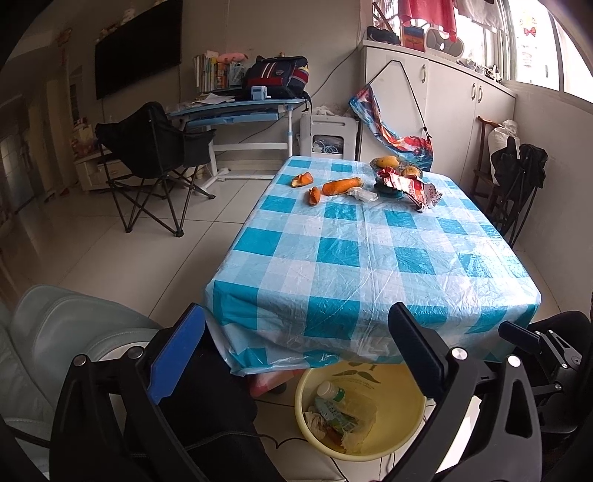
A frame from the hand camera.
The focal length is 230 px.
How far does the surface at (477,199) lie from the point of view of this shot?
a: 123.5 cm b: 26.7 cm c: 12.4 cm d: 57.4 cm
a
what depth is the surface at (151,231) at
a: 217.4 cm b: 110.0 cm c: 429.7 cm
b
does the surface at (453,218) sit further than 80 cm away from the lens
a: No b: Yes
a
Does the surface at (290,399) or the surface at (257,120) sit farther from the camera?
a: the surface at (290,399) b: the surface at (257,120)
b
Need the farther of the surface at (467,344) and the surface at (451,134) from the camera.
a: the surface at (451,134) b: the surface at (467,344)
a
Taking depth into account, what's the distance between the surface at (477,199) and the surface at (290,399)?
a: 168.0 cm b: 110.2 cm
a
